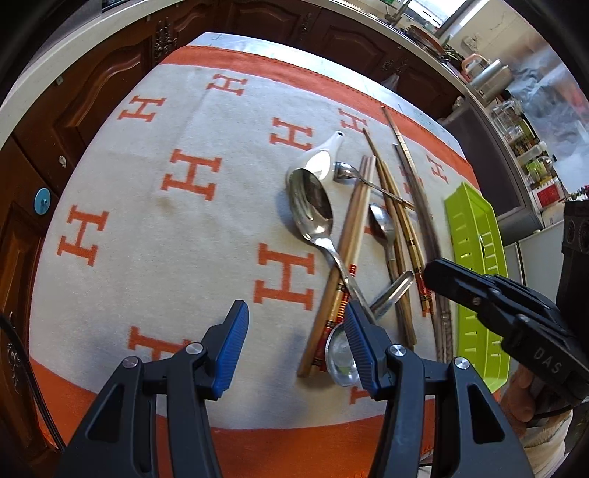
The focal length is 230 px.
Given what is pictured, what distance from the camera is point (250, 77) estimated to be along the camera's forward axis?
233mm

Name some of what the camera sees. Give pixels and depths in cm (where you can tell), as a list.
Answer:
- large spoon (310,206): 17.7 cm
- orange-and-cream H-patterned blanket (191,227): 15.6 cm
- green tray (475,264): 21.7 cm
- table before dark wooden cabinets (91,85)

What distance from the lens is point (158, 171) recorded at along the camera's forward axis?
6.25 inches

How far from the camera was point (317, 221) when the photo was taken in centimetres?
17.9

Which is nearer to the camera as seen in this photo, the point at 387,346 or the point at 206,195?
the point at 387,346

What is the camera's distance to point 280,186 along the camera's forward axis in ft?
0.632

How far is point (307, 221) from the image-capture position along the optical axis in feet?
0.576

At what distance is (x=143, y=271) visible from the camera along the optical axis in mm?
134

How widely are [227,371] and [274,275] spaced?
0.314 ft

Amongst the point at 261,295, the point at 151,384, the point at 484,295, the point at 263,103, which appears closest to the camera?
the point at 151,384

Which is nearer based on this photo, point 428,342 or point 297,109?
point 428,342

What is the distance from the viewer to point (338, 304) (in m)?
0.171

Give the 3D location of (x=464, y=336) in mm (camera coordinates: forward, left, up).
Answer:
(207, -215, -110)

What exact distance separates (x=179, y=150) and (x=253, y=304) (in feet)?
0.487

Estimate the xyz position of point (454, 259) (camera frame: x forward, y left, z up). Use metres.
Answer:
(0.256, -0.224, -0.014)

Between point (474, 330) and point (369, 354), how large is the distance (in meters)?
0.232

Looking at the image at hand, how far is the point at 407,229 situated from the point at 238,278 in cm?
18.3

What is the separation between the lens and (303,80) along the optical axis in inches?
10.51
